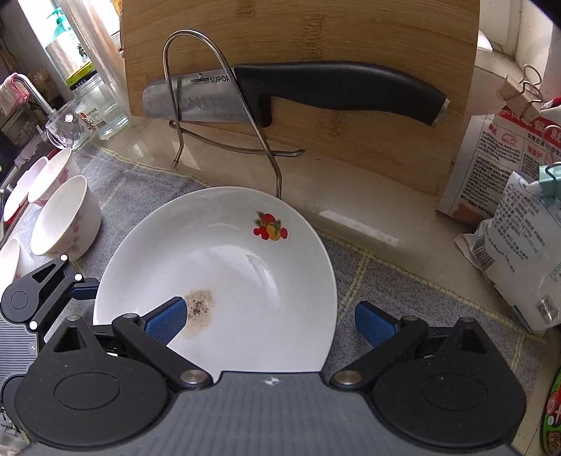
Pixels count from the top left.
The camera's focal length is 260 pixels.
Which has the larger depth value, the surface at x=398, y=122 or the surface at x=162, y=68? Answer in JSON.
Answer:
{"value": "surface at x=162, y=68"}
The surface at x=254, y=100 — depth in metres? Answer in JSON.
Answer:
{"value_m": 0.155}
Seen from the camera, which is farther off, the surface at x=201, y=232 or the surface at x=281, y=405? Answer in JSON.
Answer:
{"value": "surface at x=201, y=232"}
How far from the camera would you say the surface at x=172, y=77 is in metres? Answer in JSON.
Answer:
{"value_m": 0.187}
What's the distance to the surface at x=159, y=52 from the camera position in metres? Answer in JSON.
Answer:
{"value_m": 0.191}
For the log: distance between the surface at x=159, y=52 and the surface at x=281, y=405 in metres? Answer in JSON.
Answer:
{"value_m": 0.286}
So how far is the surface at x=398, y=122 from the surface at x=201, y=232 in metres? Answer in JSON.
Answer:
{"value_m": 0.161}
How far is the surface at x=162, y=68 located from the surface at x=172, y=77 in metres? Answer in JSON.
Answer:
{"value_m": 0.035}
